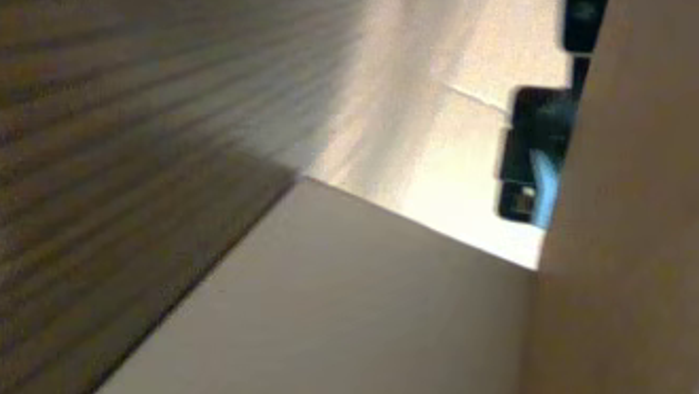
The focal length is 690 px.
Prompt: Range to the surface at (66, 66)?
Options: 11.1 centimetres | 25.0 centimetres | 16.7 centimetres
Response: 11.1 centimetres

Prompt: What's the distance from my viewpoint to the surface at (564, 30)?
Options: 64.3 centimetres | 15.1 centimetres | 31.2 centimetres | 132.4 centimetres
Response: 31.2 centimetres

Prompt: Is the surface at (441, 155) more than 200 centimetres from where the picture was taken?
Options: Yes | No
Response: No

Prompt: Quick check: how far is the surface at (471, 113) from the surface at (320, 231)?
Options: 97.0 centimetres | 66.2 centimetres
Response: 66.2 centimetres

